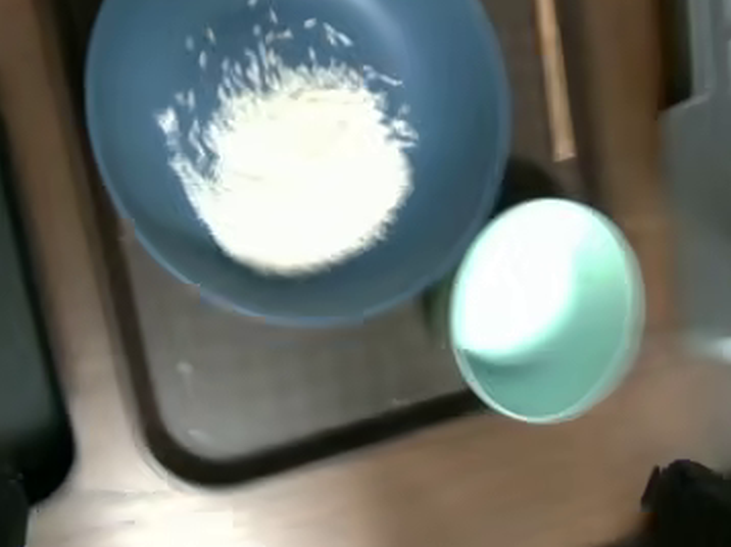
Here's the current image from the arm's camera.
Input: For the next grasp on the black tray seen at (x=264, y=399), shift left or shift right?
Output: Measured against the claw, the black tray seen at (x=264, y=399) lies left.
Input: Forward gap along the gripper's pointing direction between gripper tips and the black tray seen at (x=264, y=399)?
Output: Along the gripper's pointing direction, the black tray seen at (x=264, y=399) lies ahead of the fingertips by 21.4 centimeters.
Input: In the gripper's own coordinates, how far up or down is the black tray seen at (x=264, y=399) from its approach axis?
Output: For the arm to point straight at the black tray seen at (x=264, y=399), its up/down shift in the tool frame is 14.9 centimeters down.
